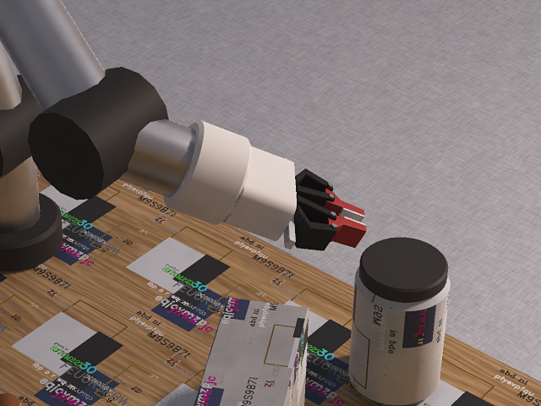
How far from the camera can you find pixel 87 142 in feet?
3.98

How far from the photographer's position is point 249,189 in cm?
126.6

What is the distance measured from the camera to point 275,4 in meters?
3.44

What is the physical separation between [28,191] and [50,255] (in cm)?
7.3

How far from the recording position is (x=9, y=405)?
4.580ft

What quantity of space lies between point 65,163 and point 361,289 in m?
0.30

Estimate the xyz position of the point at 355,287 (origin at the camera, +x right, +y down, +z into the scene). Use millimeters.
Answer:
(74, 73, 1402)

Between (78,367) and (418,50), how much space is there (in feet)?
6.39

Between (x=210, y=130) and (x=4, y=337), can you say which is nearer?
(x=210, y=130)

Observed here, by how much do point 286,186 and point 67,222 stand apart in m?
0.42

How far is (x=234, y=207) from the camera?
1.27 meters

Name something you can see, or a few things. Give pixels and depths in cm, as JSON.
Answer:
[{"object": "jar", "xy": [399, 320], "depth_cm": 137.7}]

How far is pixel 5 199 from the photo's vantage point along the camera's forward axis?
1555 mm

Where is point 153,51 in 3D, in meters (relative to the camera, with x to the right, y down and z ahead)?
(-0.238, -0.309, 3.278)

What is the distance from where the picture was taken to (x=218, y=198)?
1.26 metres

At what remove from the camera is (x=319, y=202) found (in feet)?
4.34

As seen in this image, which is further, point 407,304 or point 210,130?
point 407,304
